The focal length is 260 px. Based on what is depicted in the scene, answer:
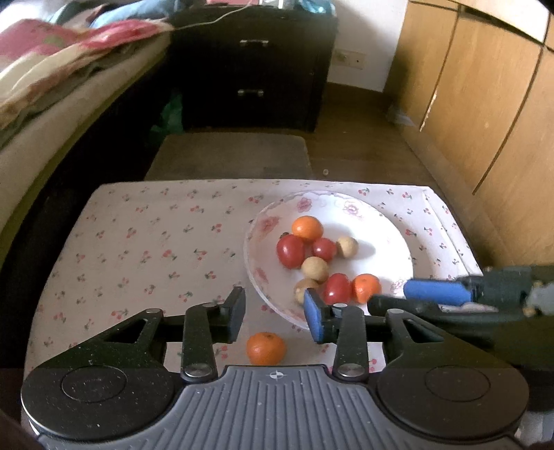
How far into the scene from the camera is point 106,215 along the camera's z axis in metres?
0.31

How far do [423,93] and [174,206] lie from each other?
1125mm

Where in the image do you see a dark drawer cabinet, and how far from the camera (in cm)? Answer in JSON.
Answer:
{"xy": [253, 66], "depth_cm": 78.4}

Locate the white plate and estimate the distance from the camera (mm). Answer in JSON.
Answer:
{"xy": [391, 225], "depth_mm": 299}

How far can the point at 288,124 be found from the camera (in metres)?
0.99

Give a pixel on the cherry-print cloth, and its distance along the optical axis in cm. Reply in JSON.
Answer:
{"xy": [145, 235], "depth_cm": 29.9}

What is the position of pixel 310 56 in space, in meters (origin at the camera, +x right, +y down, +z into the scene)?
(0.123, -0.634, 0.763)

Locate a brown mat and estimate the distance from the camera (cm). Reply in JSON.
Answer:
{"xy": [232, 154], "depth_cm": 43.8}

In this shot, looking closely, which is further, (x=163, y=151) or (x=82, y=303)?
(x=163, y=151)

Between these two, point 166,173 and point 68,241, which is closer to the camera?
point 68,241

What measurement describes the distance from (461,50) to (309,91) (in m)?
0.65

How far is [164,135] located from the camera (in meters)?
0.80

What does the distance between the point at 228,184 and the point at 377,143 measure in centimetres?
92.2

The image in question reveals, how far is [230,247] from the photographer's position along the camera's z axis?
30.2 cm

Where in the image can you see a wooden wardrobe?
(485, 90)

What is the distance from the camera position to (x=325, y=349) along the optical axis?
23.3 centimetres

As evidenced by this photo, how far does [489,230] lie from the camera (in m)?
0.63

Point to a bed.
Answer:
(52, 87)

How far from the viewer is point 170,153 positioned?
42.8cm

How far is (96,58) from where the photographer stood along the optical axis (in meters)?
0.32

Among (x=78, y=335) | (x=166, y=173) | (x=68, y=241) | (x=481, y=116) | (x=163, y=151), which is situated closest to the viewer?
(x=78, y=335)

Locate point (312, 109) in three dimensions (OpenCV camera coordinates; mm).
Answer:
(144, -493, 941)

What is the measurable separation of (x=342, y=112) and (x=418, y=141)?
421mm
